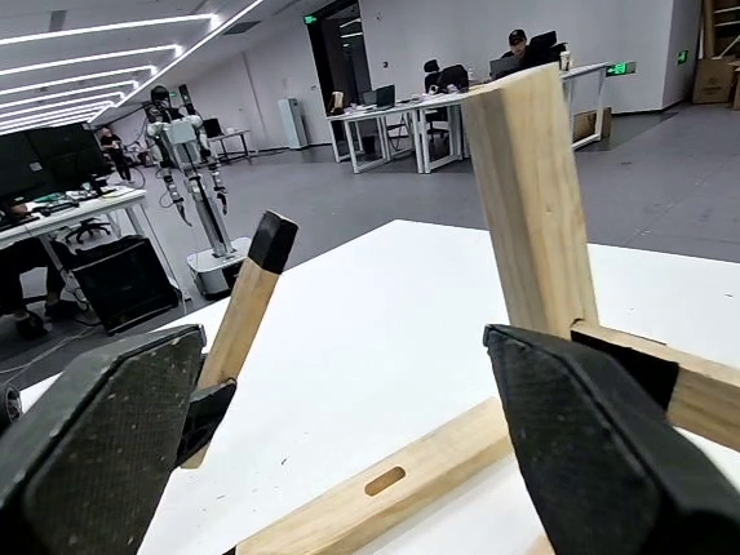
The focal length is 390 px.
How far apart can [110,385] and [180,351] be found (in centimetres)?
2.1

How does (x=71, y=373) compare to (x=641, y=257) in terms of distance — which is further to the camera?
(x=641, y=257)

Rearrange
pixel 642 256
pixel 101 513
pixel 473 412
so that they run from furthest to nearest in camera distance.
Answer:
pixel 642 256 > pixel 473 412 > pixel 101 513

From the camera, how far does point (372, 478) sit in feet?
0.806

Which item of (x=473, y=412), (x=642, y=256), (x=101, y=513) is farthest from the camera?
(x=642, y=256)

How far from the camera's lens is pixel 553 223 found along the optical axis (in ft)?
0.491

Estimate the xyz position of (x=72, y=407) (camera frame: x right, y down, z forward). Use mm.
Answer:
(-47, 20, 58)

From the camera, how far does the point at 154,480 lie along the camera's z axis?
0.243ft

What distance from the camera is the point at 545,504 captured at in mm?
70

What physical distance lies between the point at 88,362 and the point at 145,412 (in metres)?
0.014

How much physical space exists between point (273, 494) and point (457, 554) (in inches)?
5.39

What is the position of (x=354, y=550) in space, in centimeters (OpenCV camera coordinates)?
(-0.9, 16.2, 22.0)

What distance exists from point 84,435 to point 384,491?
0.214 m

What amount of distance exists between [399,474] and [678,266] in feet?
1.296

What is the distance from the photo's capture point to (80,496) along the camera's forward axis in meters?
0.060

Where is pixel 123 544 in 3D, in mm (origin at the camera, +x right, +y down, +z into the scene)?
(-46, 49, 66)

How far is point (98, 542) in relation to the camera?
6.2 centimetres

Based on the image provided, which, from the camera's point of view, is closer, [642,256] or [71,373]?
[71,373]

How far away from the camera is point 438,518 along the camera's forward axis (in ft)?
0.762

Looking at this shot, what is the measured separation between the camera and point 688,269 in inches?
17.23

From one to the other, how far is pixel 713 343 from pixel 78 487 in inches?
16.78

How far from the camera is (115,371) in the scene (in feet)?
0.211

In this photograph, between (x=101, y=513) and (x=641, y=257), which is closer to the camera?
(x=101, y=513)
